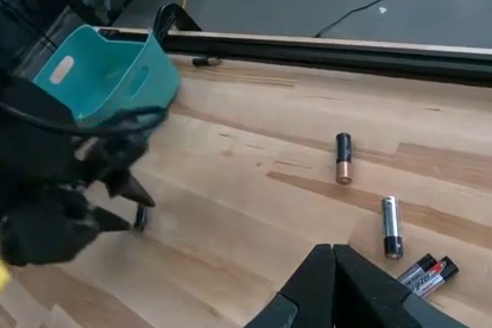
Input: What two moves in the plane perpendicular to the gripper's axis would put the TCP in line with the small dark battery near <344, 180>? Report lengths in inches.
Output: Right by 1.1 inches, then down by 2.1 inches.
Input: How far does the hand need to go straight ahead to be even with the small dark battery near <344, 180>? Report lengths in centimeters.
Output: 23.5 centimeters.
